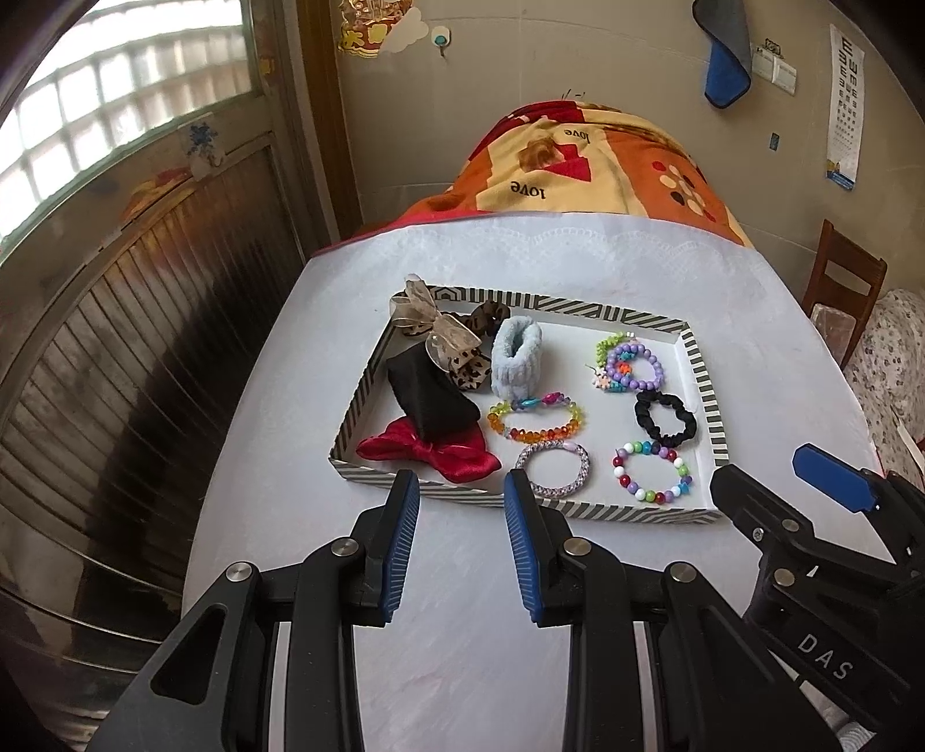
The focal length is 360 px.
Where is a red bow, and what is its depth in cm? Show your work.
Location: (461, 458)
Endpoints: (359, 442), (495, 456)
Span in the image = sqrt((495 - 359)^2 + (456 - 442)^2) = 137 px
True span ≈ 10.4 cm
Distance from the camera = focal length * true span / span in the image = 360 * 10.4 / 137 = 27.3 cm
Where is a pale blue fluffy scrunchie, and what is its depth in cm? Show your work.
Location: (518, 341)
Endpoints: (491, 357), (540, 359)
Span in the image = sqrt((540 - 491)^2 + (359 - 357)^2) = 49 px
True span ≈ 4.3 cm
Distance from the camera = focal length * true span / span in the image = 360 * 4.3 / 49 = 31.6 cm
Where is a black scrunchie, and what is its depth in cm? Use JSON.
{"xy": [643, 398], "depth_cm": 31.4}
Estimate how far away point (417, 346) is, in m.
0.325
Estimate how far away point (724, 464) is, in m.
0.239
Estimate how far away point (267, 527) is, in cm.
25.3
